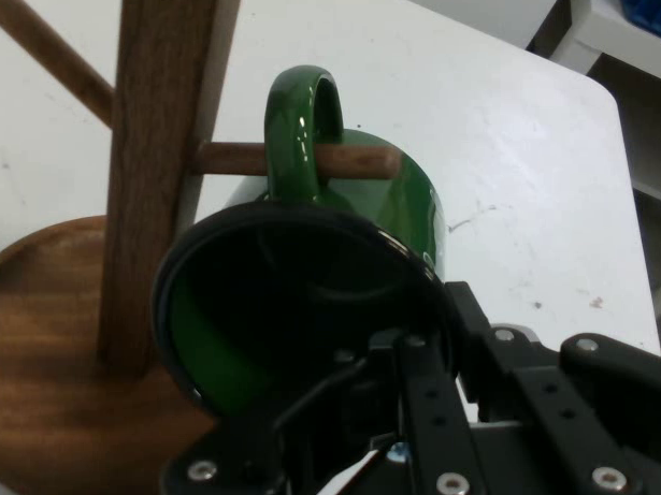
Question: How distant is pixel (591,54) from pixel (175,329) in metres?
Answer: About 0.970 m

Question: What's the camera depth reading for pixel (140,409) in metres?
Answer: About 0.239 m

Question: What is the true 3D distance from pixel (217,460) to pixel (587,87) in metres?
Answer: About 0.591 m

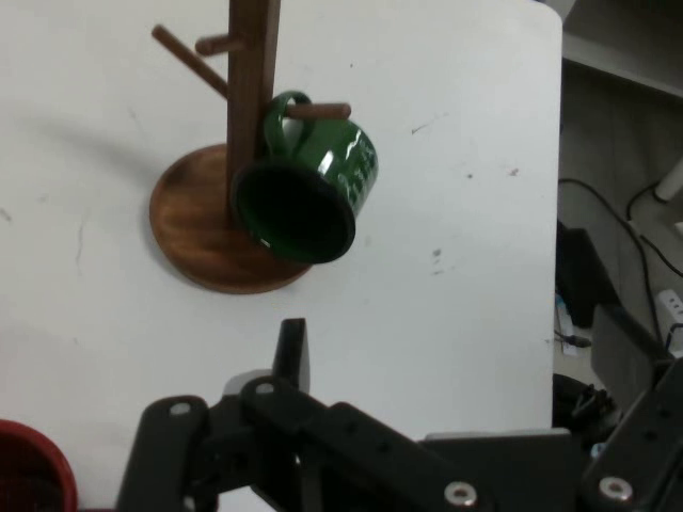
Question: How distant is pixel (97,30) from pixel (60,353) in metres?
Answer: About 0.347 m

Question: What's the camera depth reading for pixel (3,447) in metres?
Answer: About 0.358 m

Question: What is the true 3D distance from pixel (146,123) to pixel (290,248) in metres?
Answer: About 0.213 m

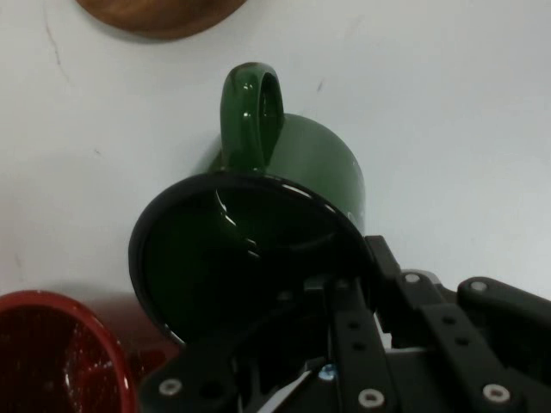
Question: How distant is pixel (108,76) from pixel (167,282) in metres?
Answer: About 0.205 m

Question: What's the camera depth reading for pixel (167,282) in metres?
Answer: About 0.202 m

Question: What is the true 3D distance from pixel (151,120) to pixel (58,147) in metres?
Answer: About 0.069 m

